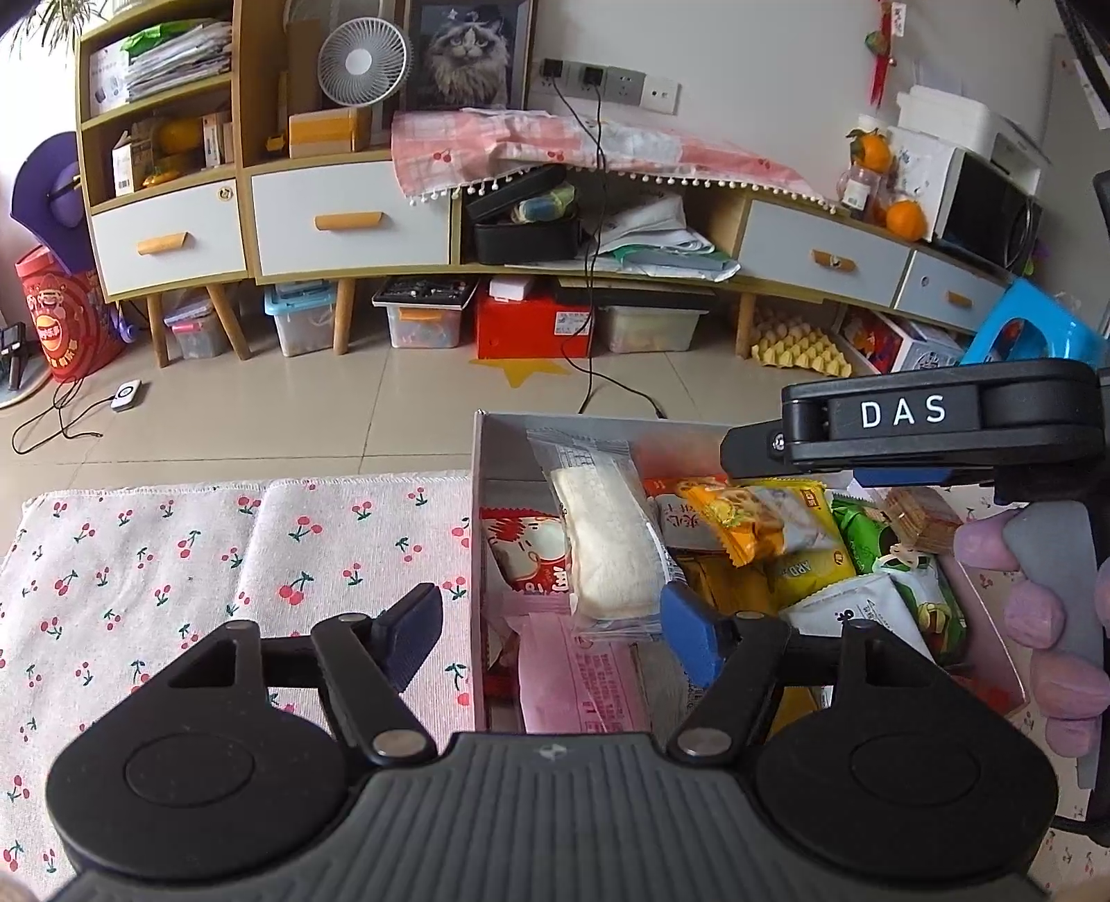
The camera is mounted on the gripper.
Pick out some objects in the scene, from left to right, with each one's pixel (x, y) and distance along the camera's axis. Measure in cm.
- white fan: [363, 62], 66.1 cm
- framed cat picture: [476, 55], 78.3 cm
- gray storage box: [506, 472], 26.0 cm
- red snack packet: [528, 546], 20.6 cm
- red cardboard box: [538, 326], 96.0 cm
- pink snack packet: [569, 683], 14.1 cm
- yellow snack packet: [729, 589], 20.2 cm
- yellow snack packet: [791, 577], 21.8 cm
- green snack packet: [869, 538], 22.3 cm
- white snack packet: [875, 597], 18.2 cm

